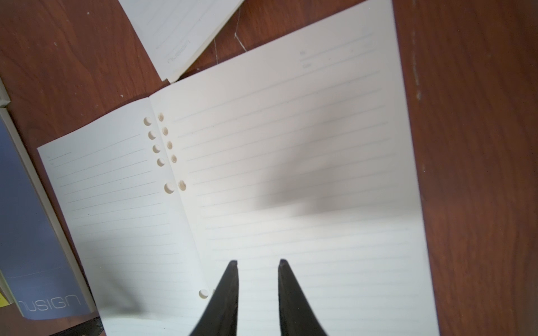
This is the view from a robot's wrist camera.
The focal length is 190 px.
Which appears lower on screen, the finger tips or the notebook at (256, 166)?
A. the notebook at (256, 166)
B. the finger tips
B.
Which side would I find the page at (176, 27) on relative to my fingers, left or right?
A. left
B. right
A.
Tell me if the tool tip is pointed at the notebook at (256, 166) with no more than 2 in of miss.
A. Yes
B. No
A.
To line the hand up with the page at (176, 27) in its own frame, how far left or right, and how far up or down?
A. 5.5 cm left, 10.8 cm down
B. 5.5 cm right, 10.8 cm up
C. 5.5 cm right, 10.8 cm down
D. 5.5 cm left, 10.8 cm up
D.
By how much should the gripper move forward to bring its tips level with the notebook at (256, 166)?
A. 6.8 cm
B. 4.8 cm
B.
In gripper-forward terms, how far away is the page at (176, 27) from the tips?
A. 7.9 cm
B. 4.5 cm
A.
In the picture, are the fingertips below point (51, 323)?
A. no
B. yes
A.
